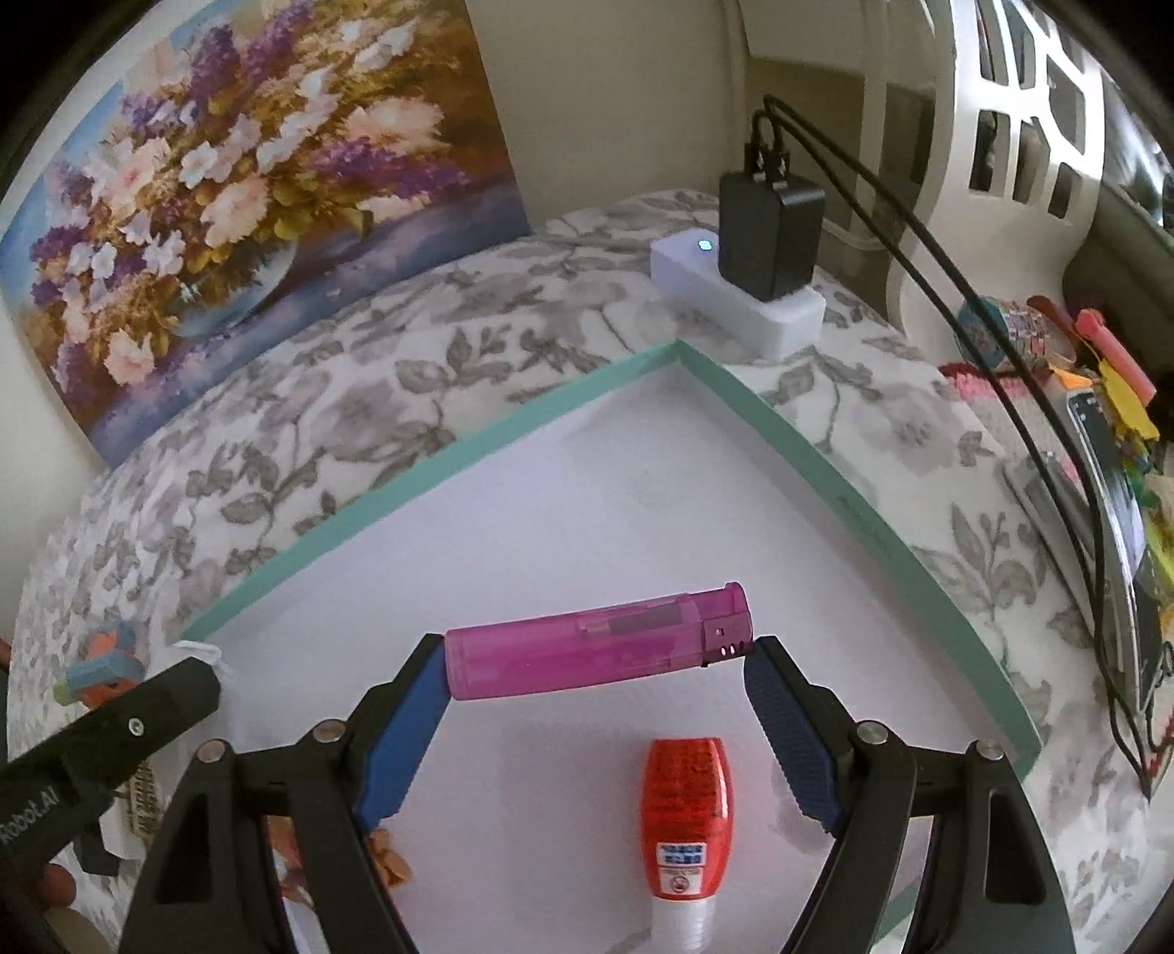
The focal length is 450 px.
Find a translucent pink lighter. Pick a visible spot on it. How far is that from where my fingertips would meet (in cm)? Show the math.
Where the fingertips would meet: at (598, 641), depth ≈ 12.9 cm
Translucent pink lighter: at (687, 630), depth ≈ 10.7 cm
Ahead = object depth − fingertip depth = 10.7 − 12.9 = -2.2 cm
Right of the fingertips ≈ 2.2 cm
Down from the fingertips ≈ -0.9 cm
Distance = √(ahead² + right² + down²) = √((-2.2)² + 2.2² + (-0.9)²) = 3.2 cm
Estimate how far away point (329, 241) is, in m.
0.285
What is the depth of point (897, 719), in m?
0.122
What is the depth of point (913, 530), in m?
0.161
